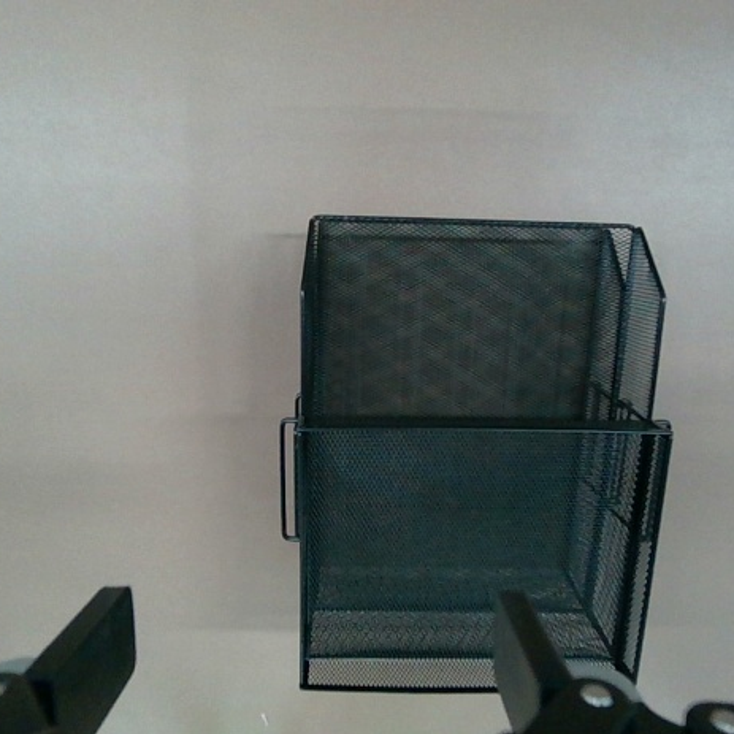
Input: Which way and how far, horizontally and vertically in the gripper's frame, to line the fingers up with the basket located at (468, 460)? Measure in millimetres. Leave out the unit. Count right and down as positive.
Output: +112, +56
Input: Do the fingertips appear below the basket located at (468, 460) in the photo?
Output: yes
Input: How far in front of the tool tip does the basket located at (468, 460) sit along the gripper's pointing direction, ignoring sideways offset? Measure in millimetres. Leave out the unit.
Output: 389
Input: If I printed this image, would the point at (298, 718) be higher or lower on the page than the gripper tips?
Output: lower
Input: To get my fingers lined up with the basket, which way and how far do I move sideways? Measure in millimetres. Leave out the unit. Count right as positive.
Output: +112
